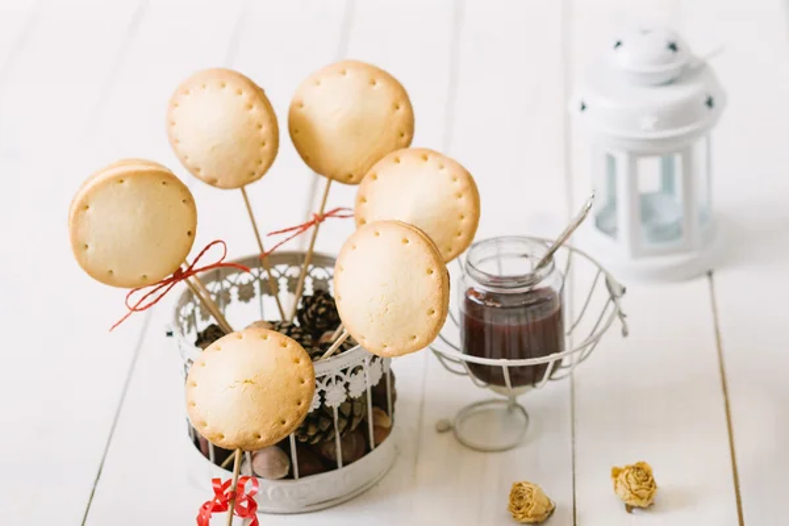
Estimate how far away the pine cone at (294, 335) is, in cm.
103.4
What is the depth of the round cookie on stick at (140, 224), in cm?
95.9
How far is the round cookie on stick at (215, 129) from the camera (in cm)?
101.3
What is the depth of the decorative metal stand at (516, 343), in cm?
111.0
